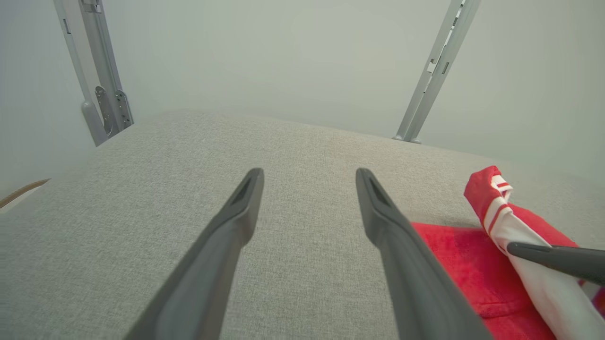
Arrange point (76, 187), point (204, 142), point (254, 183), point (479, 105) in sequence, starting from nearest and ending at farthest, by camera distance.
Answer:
point (254, 183) < point (76, 187) < point (204, 142) < point (479, 105)

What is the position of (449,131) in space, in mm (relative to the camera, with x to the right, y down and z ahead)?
(501, -105, 783)

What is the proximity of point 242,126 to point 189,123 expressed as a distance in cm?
9.5

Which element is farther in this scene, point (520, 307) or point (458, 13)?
point (458, 13)

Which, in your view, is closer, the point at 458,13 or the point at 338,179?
the point at 338,179

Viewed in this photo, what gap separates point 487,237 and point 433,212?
61 mm

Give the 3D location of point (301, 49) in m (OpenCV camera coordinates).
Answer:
(-0.004, -0.329, 0.674)

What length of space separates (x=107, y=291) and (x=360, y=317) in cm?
20.6

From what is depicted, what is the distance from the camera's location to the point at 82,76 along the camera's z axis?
2.046 ft

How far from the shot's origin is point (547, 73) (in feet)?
2.120

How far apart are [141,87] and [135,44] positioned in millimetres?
140

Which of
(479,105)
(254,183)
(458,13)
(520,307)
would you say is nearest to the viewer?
(254,183)

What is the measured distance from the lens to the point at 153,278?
0.189 metres

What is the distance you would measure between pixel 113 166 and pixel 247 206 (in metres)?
0.311

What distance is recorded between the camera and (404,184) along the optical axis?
1.093ft

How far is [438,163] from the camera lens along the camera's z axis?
411 mm

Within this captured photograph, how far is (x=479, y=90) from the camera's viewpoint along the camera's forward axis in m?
0.699

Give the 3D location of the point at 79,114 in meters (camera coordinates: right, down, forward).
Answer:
(-0.643, -0.136, 0.634)

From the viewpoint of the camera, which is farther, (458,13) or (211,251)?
(458,13)

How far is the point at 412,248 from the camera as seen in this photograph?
0.067 meters

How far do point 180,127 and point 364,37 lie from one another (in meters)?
0.544

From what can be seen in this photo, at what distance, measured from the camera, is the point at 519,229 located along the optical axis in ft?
0.627

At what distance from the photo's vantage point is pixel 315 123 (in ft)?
2.625
